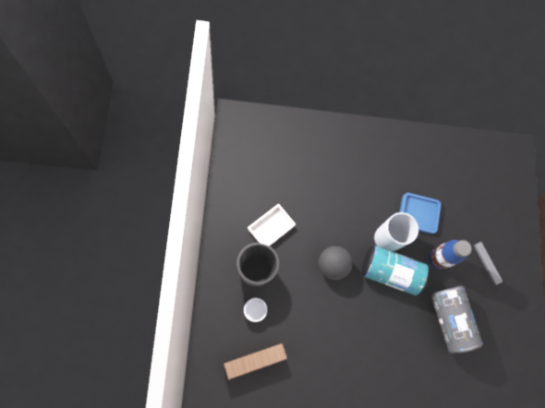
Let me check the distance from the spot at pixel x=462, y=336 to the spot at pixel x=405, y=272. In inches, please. 6.3
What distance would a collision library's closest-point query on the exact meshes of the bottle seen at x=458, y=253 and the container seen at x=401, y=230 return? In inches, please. 2.5
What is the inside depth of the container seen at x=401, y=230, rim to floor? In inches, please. 3.4
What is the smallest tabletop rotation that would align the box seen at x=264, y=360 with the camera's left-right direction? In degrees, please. 18
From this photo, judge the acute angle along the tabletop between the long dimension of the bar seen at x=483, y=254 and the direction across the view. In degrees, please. 66
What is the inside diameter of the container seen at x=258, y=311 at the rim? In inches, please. 1.6
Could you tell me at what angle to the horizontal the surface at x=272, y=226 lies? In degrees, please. 0
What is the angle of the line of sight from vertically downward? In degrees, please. 17
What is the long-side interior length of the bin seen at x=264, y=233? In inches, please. 3.0
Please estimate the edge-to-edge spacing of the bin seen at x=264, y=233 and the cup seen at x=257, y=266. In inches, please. 0.4
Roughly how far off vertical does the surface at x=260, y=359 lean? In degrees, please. 90
